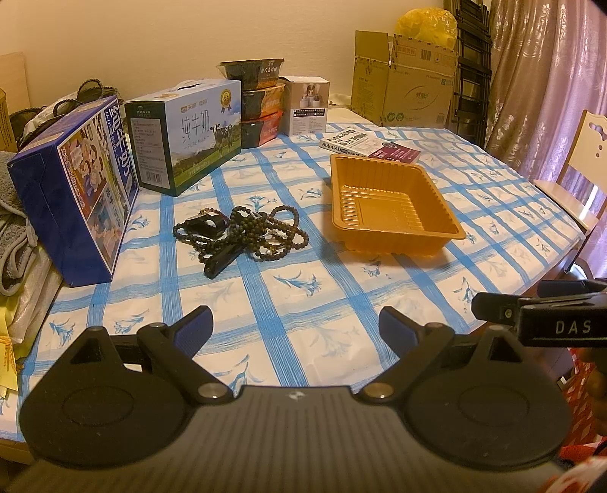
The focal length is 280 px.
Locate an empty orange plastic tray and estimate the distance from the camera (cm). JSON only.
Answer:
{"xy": [391, 204], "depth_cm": 55.8}

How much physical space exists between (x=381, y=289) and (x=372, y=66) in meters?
1.00

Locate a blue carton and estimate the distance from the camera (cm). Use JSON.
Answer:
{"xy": [80, 186], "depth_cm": 28.5}

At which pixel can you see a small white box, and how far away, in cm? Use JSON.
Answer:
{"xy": [309, 106], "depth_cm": 80.9}

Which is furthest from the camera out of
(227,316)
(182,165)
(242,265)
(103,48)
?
(103,48)

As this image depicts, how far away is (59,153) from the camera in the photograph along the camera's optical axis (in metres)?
0.23

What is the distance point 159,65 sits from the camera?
3.281 ft

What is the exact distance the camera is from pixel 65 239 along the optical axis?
0.953 feet

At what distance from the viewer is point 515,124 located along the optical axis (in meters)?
1.39

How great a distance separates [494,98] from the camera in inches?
58.43

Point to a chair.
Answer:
(583,150)

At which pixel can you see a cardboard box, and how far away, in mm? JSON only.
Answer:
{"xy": [406, 91], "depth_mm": 969}

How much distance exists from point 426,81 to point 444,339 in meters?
1.23

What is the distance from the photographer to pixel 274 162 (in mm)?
681

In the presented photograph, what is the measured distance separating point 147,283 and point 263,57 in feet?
4.09

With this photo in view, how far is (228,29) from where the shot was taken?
101.7 centimetres

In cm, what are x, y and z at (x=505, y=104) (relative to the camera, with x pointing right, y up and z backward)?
(145.8, 94.9, -139.6)

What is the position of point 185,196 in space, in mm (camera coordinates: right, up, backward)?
(-225, 91, -543)

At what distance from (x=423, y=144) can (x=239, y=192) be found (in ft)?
2.33

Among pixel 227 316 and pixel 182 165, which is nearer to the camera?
pixel 227 316

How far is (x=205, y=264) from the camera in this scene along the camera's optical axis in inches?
14.99

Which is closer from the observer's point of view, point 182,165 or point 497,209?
point 182,165

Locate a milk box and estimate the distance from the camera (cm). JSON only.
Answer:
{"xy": [185, 132], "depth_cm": 50.4}
